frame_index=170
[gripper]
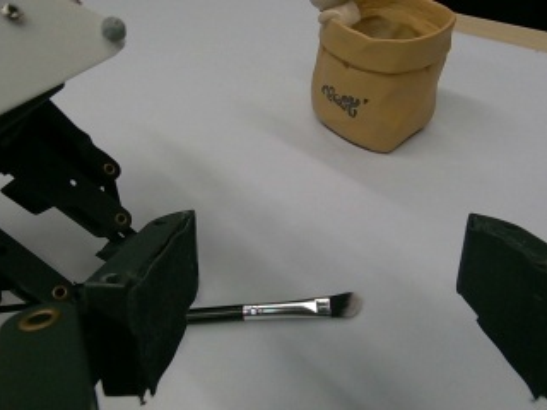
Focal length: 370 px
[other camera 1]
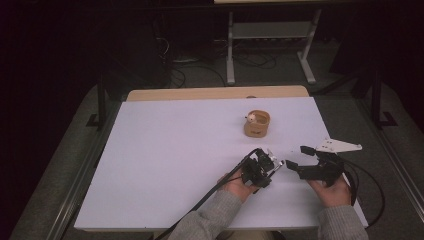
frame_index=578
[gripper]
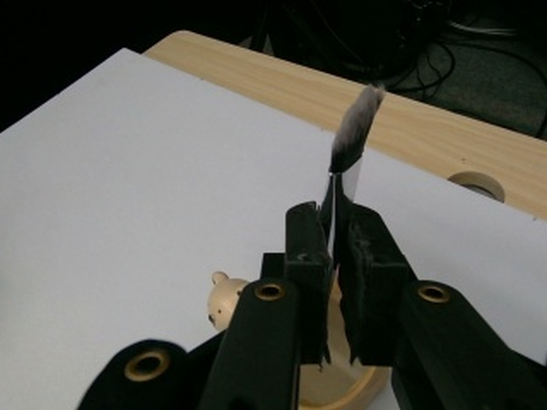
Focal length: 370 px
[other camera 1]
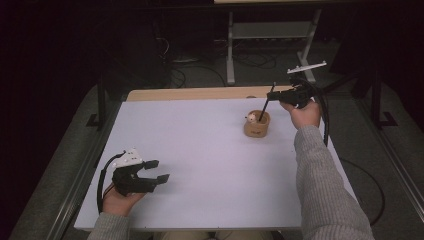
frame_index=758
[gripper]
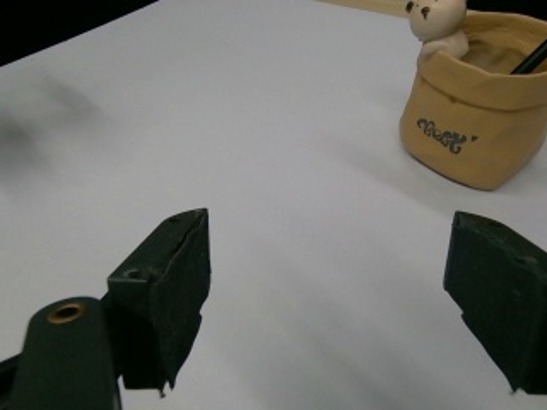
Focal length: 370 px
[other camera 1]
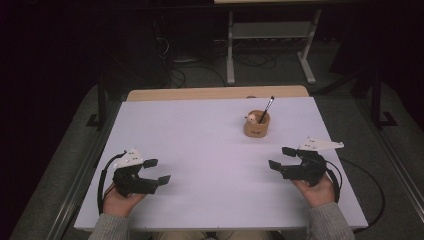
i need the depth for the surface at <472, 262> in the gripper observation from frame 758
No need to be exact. 9 cm
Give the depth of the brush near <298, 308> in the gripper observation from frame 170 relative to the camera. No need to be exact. 18 cm
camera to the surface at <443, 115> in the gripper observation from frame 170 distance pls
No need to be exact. 27 cm
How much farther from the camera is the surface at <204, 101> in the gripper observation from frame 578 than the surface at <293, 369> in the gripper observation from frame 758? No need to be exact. 28 cm
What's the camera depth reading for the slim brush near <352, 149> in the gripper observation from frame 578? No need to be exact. 9 cm
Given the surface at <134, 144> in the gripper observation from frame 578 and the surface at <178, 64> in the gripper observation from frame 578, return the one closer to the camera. the surface at <134, 144> in the gripper observation from frame 578
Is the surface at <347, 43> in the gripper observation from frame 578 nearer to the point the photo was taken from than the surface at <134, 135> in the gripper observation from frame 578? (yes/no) no
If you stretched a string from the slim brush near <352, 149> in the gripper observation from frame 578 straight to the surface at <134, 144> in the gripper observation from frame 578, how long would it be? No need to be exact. 40 cm
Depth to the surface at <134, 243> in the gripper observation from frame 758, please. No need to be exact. 25 cm
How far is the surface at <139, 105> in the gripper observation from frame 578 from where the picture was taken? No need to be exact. 48 cm
